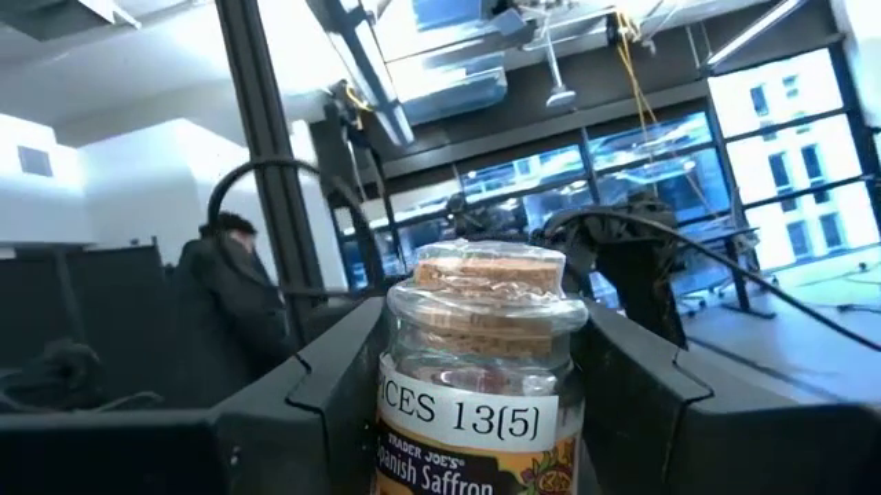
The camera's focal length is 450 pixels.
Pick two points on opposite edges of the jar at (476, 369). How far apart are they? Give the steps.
True size ≈ 3.5 cm
Edge pixels: (380, 366), (575, 373)
Apparent size = √((575 - 380)² + (373 - 366)²) = 195 px
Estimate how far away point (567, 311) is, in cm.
7.9
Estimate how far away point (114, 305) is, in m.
2.68
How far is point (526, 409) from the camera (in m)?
0.07
